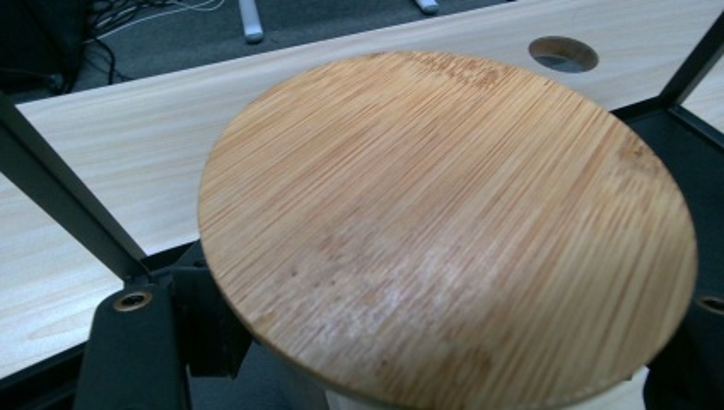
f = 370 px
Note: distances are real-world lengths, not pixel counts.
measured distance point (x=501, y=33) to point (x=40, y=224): 332 millimeters.
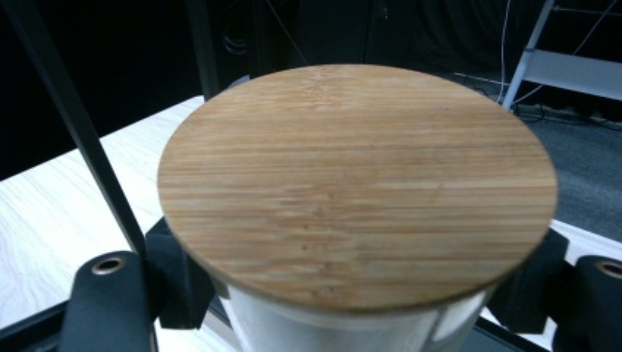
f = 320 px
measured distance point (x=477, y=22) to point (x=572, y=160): 848 millimeters.
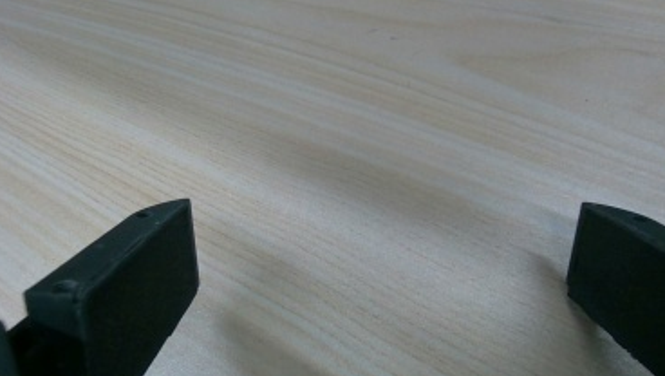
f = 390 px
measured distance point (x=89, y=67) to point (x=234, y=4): 66 millimeters.
